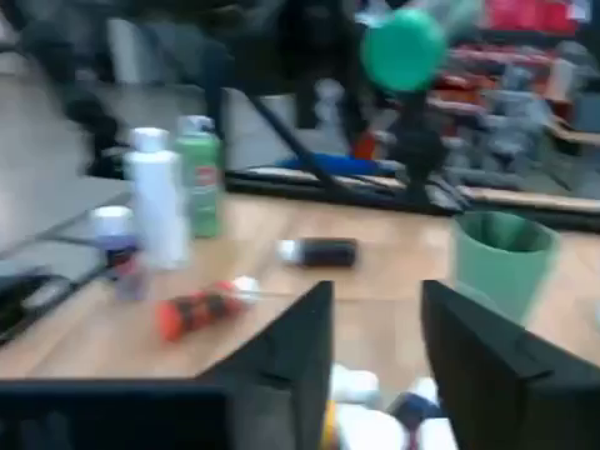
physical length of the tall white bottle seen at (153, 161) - 16.6 cm
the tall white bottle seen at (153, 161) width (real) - 5.3 cm
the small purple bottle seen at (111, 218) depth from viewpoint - 39.4 cm
